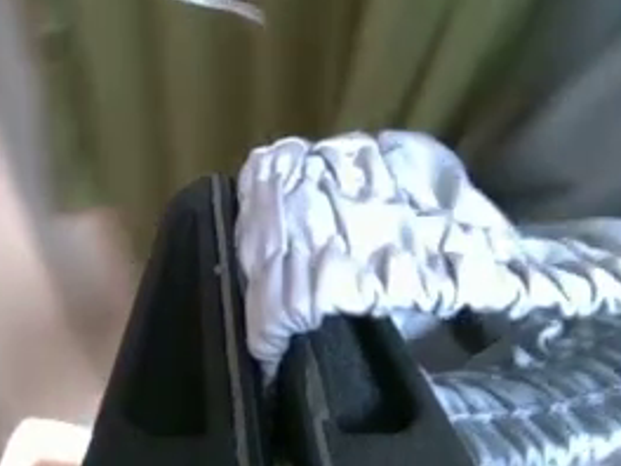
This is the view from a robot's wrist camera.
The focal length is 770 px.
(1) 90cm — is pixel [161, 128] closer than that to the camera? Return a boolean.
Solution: True
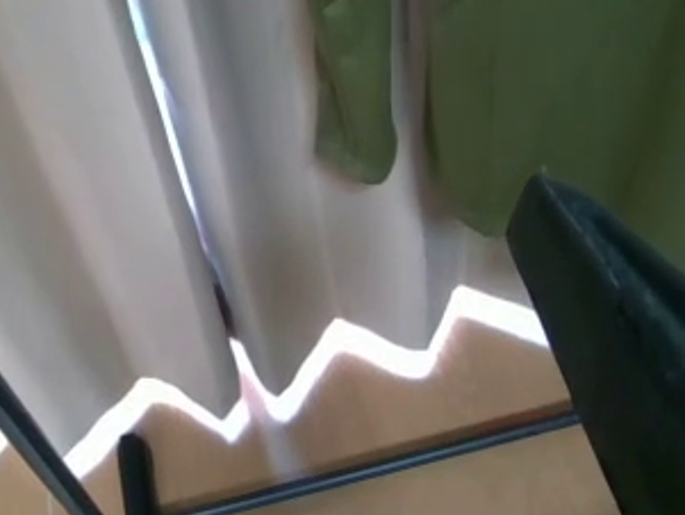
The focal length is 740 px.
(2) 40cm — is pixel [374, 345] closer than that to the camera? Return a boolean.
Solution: False
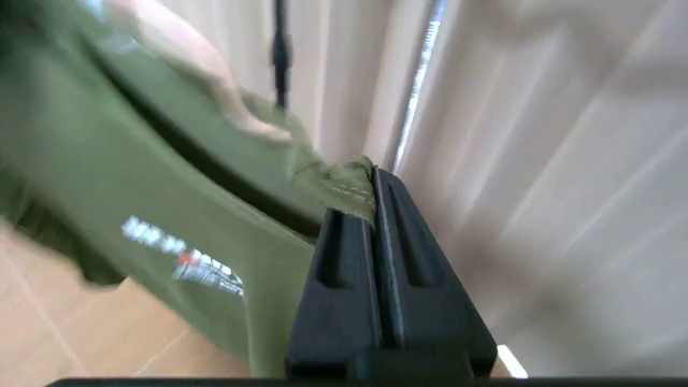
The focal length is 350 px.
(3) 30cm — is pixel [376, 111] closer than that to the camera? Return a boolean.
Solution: False
